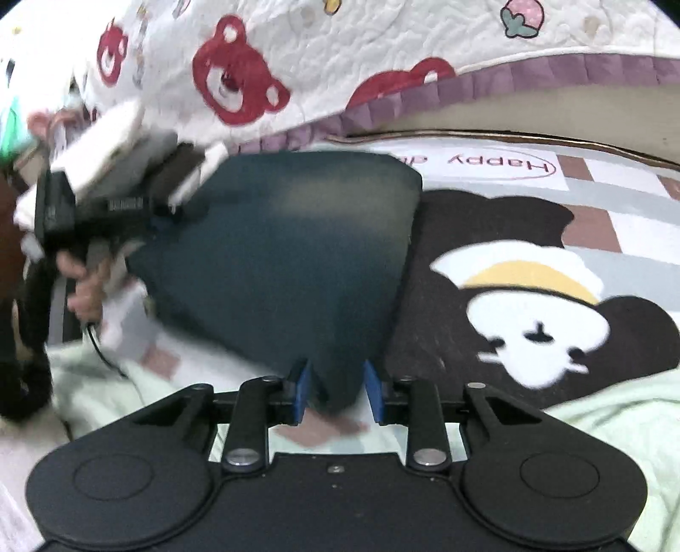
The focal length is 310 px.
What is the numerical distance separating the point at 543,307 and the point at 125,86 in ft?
3.33

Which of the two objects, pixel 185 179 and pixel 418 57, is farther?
pixel 185 179

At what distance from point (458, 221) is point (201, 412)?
300 millimetres

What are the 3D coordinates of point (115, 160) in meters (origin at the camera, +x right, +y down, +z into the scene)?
(-0.369, -0.220, 0.395)

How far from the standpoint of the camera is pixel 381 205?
0.27m

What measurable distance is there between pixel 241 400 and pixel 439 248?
251 mm

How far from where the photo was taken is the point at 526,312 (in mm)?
215

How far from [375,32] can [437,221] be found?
1.072 ft

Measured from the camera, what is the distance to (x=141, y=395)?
0.28m

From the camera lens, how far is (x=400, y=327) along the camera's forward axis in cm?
24.4

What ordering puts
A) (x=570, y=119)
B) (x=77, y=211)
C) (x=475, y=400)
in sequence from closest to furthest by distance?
(x=475, y=400) → (x=77, y=211) → (x=570, y=119)

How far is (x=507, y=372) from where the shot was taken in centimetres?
19.2

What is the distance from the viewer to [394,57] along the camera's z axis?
0.38 metres

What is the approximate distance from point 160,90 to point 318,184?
64.9 cm

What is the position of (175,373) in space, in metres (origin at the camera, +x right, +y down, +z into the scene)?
(-0.169, 0.086, 0.291)

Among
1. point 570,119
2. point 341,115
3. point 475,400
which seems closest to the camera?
point 475,400

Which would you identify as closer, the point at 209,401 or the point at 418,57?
the point at 209,401

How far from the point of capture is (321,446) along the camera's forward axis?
0.20m

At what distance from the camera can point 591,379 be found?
0.16m

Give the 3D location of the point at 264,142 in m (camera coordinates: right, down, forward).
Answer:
(-0.147, -0.308, 0.580)

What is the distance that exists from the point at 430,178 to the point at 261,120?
1.283ft

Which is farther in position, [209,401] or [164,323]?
[164,323]

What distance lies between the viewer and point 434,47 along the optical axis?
33.7cm
